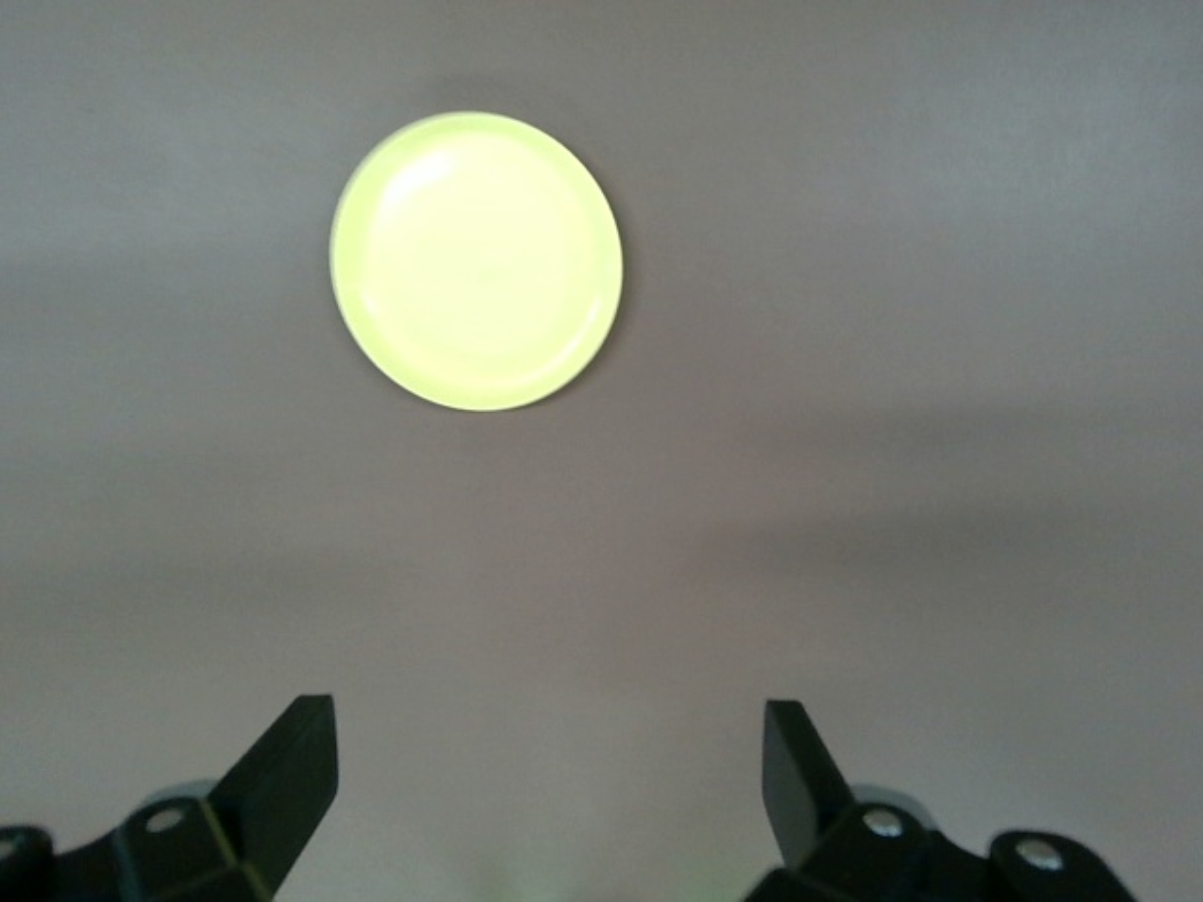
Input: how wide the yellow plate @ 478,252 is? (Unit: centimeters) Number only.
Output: 18.5
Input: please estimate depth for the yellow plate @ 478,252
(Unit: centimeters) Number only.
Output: 47.0
